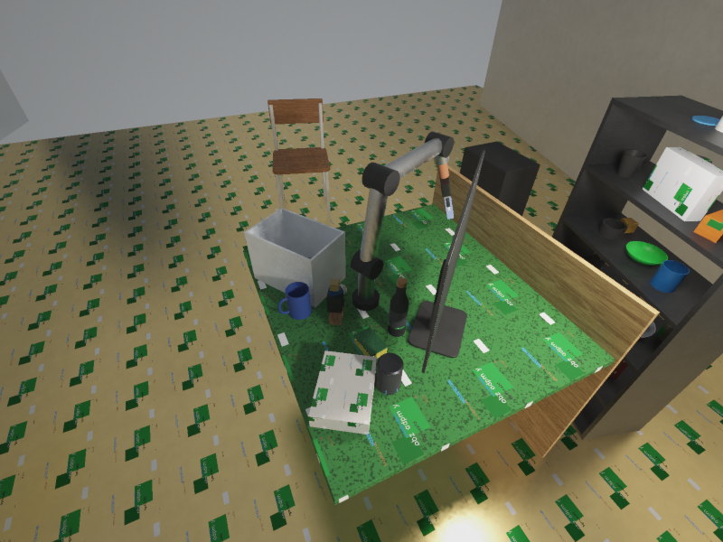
[request] what depth is the block at (334, 303) at
a: 0.66 m
b: 1.25 m
[reply] b: 1.25 m
[request] The sponge at (370, 343) — depth?
a: 0.84 m
b: 0.60 m
c: 1.67 m
d: 1.19 m
[reply] d: 1.19 m
[request] What distance is there between the block at (334, 303) and the can at (389, 373)?
a: 0.33 m
b: 0.15 m
[reply] a: 0.33 m
[request] How far is the can at (389, 373) from me, looking through this camera?
a: 0.52 m
b: 2.00 m
c: 1.02 m
d: 0.26 m
[reply] c: 1.02 m
